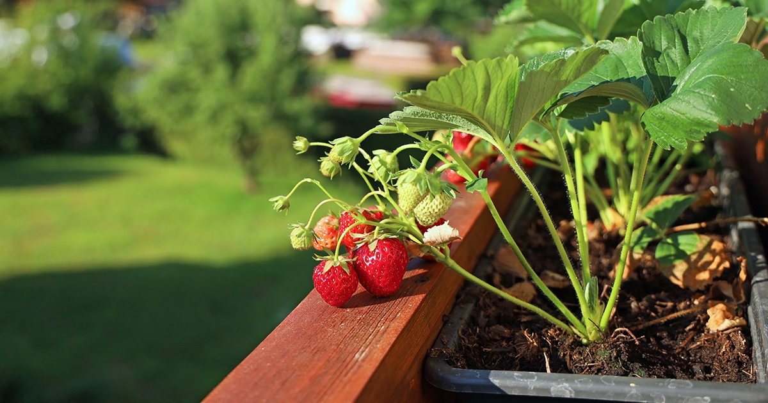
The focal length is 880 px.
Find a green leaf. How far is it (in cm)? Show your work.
Pixel: (473, 93)
Endpoints: (399, 97), (516, 89)
Size in the image = √((516 − 399)² + (97 − 89)²) = 117 px
Physical size ≈ 5.7 cm
Depth = focal length × physical size ÷ size in the image = 880 × 5.7 ÷ 117 = 42.9 cm
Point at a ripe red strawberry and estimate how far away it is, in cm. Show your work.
Pixel: (381, 265)
Endpoints: (374, 295), (388, 238)
Size in the image = √((388 − 374)² + (295 − 238)²) = 59 px
Physical size ≈ 3.3 cm
Depth = focal length × physical size ÷ size in the image = 880 × 3.3 ÷ 59 = 49.2 cm
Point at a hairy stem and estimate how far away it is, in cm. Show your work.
Pixel: (627, 234)
Endpoints: (604, 331), (649, 139)
Size in the image = √((649 − 604)² + (331 − 139)²) = 197 px
Physical size ≈ 11.3 cm
Depth = focal length × physical size ÷ size in the image = 880 × 11.3 ÷ 197 = 50.5 cm
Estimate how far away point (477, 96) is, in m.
0.428
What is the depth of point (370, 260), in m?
0.488
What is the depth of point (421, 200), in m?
0.465
